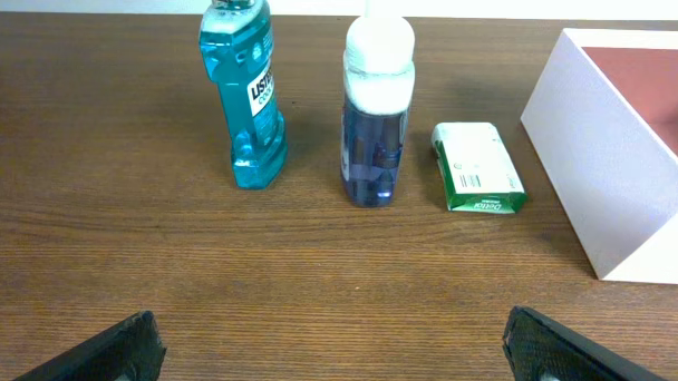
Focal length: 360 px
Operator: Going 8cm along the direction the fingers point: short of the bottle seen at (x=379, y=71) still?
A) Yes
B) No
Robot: A)
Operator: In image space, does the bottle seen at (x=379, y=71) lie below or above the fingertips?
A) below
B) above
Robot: B)
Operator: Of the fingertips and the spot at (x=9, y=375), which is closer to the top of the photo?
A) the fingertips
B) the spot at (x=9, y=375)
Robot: A)
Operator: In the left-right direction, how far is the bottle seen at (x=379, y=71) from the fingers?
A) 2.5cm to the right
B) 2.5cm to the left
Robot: A)
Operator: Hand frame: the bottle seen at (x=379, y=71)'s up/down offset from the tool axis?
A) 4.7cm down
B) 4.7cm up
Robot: B)
